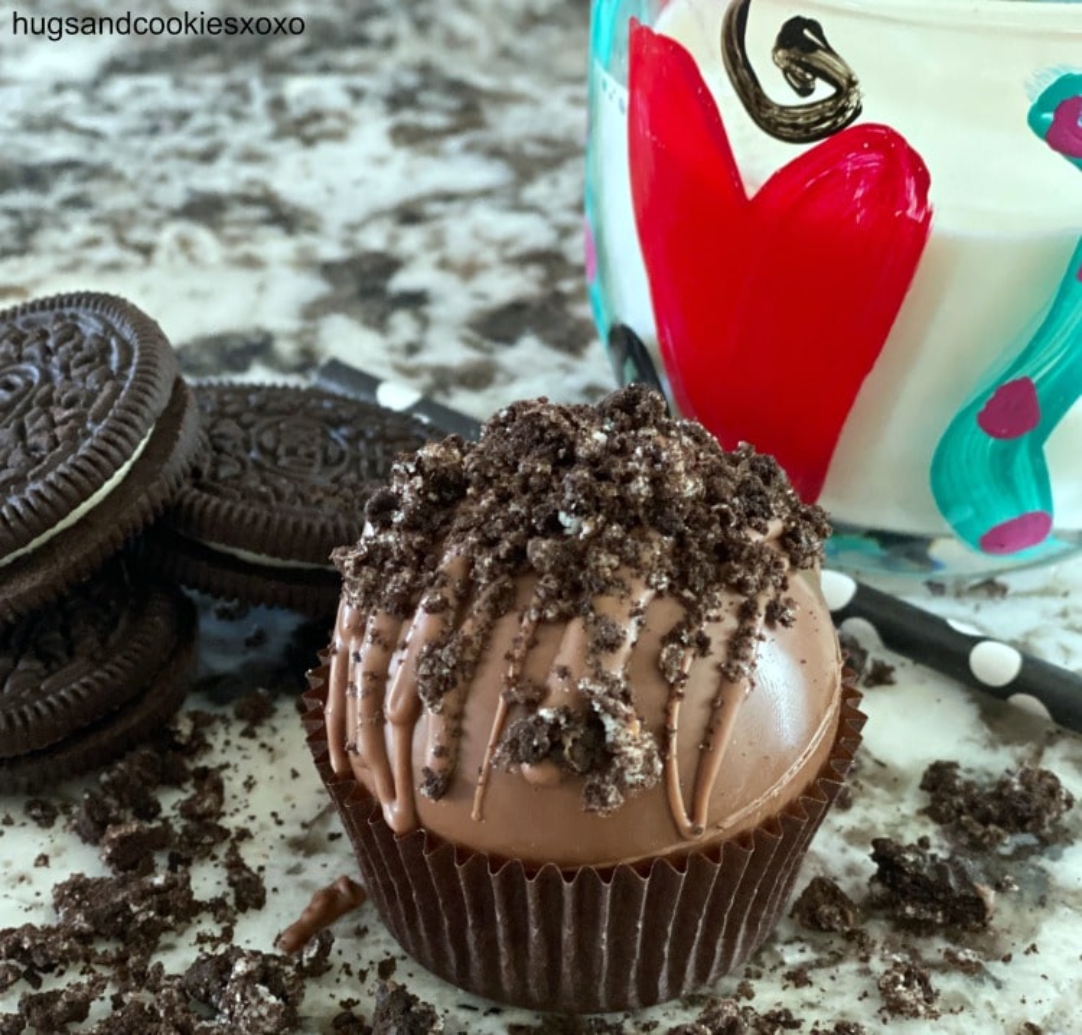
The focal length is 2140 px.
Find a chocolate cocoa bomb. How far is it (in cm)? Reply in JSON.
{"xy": [585, 638], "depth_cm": 24.1}
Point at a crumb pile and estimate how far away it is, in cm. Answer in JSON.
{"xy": [582, 555], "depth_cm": 24.4}
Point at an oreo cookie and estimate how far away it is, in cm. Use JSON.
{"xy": [277, 492], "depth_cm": 31.2}
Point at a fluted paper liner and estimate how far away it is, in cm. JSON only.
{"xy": [580, 905], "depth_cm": 25.2}
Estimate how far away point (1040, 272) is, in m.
0.282
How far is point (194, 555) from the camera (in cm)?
31.0
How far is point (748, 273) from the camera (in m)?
0.295
